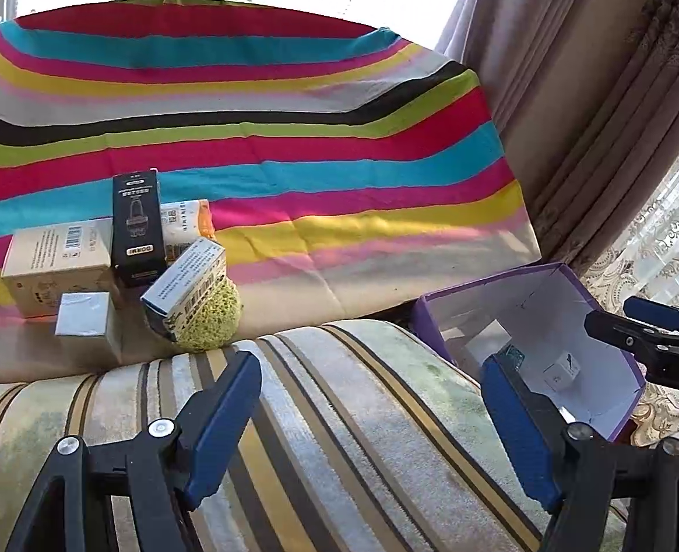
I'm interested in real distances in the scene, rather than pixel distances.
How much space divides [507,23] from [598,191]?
637mm

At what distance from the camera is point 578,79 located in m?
0.70

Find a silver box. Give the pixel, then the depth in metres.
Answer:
[84,317], 0.190 metres

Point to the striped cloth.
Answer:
(271, 137)

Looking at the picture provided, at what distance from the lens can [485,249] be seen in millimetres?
439

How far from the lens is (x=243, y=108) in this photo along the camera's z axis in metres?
0.51

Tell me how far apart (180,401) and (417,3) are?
889mm

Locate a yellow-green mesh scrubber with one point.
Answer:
(215, 327)

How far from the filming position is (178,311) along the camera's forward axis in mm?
221

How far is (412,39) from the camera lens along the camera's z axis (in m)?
0.74

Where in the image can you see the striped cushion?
(347,440)

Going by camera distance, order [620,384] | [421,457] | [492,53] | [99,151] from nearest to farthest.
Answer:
[421,457] < [99,151] < [620,384] < [492,53]

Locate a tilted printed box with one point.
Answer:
(183, 289)

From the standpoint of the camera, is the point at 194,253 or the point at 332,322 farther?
the point at 332,322

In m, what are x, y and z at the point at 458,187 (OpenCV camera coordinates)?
(0.183, -0.136, 0.521)

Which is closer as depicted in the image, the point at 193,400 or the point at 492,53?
the point at 193,400

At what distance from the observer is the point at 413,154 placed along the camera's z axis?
547mm

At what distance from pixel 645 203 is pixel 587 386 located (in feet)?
2.27

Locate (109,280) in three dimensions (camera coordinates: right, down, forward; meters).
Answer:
(-0.166, 0.005, 0.221)

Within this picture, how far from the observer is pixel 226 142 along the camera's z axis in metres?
0.43

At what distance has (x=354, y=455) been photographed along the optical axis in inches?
5.70

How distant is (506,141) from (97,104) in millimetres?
889

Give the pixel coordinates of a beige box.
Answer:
(55, 266)
